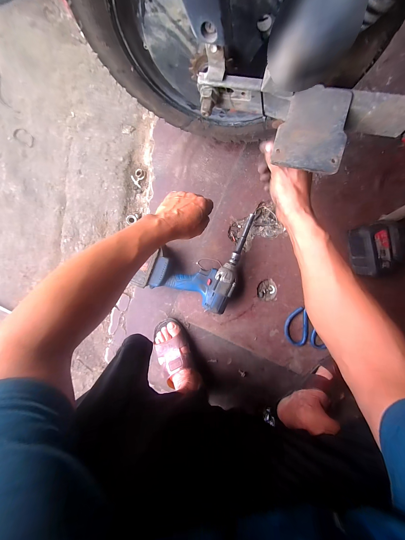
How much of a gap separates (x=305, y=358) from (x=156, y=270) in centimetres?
44.2

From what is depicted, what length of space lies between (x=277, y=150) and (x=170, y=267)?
0.353 meters

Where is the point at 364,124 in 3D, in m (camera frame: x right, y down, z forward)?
(0.198, -0.178, 0.247)

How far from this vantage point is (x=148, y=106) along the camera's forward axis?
391mm

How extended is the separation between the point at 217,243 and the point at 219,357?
30.7 cm

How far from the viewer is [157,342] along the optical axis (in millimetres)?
524

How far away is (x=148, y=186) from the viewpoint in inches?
21.16

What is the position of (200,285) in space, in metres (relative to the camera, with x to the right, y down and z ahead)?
(-0.004, 0.037, 0.482)

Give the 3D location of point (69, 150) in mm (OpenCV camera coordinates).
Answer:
(-382, -343, 578)

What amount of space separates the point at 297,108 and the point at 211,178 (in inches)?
11.20

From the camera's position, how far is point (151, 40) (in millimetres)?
271

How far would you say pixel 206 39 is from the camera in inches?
8.13

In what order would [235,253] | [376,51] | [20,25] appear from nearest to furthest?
1. [376,51]
2. [235,253]
3. [20,25]

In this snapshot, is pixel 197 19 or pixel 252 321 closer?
pixel 197 19

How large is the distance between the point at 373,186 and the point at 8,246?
1.053m

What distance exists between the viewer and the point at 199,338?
0.539 m

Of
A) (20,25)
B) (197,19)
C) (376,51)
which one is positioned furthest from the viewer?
(20,25)

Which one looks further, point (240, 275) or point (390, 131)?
point (240, 275)

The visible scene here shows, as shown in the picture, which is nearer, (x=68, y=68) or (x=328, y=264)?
(x=328, y=264)

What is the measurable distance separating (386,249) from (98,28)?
0.614 metres

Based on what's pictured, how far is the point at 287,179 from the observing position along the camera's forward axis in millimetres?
285

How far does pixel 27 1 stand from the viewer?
1.956ft

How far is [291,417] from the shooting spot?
0.460 meters
